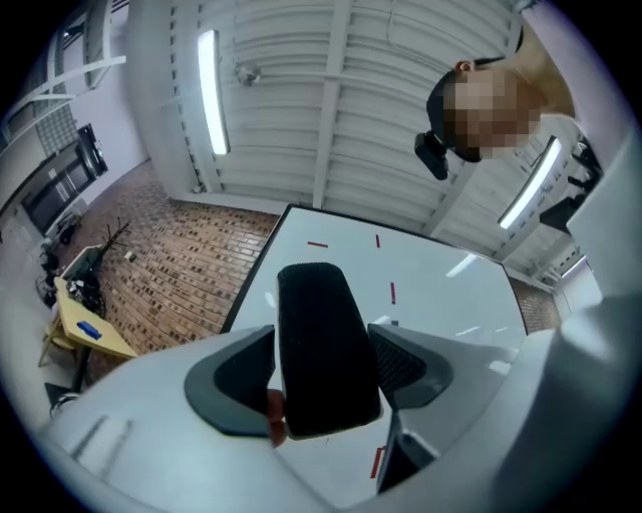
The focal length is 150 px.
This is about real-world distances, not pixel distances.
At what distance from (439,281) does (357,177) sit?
148.2 cm

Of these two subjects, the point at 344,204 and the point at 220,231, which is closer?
the point at 220,231

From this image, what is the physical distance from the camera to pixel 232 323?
294mm

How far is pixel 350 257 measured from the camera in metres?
0.448

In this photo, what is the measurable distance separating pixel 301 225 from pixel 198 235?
1458 millimetres

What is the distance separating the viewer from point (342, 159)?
4.710ft

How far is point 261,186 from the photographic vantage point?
1881 millimetres

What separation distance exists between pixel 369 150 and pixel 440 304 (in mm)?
1536

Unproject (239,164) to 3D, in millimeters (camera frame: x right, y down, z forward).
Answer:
(-1036, -1174, 1653)

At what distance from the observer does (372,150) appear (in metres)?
1.302

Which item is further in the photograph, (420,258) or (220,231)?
(220,231)

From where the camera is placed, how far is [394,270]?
0.434 metres

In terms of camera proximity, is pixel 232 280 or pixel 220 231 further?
pixel 220 231

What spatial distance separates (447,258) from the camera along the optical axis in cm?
49.8

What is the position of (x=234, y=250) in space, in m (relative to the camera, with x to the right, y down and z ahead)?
(-0.770, -0.039, 1.264)

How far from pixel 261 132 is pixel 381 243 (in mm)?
1751

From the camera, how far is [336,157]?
4.693 feet

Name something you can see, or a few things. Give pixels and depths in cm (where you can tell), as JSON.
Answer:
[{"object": "eraser", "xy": [322, 351]}, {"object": "whiteboard", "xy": [431, 286], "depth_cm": 41.0}]
